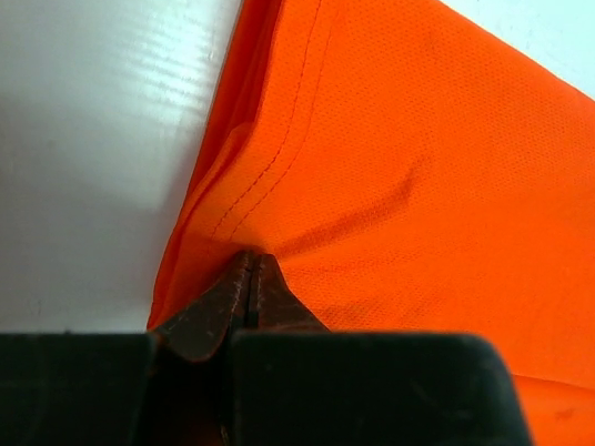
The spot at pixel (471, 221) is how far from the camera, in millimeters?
187 millimeters
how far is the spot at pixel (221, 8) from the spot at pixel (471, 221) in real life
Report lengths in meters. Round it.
0.13 meters
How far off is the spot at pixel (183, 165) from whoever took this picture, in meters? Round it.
0.13 meters
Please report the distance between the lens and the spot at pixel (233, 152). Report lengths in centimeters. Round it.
13 centimeters
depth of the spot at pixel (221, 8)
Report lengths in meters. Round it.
0.12 meters
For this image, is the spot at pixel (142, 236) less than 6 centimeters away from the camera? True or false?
false
